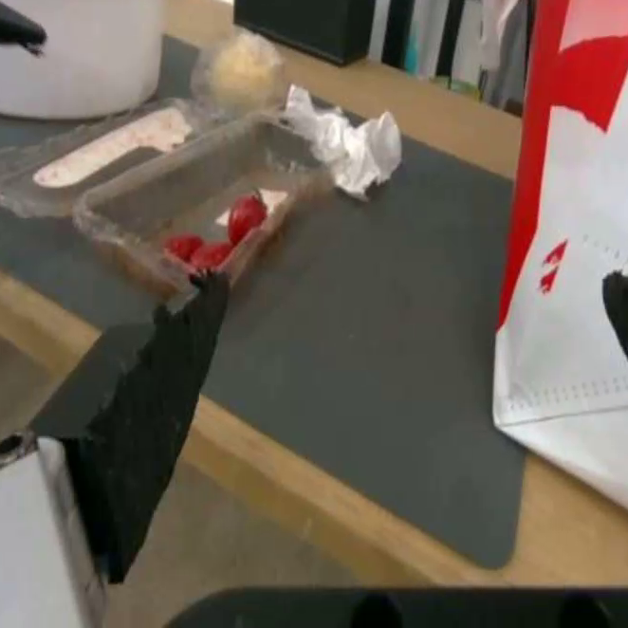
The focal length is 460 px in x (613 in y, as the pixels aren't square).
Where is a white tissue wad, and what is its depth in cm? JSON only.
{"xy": [360, 155], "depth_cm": 44.2}
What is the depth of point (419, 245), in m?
0.40
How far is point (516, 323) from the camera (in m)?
0.26
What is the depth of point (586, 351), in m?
0.23
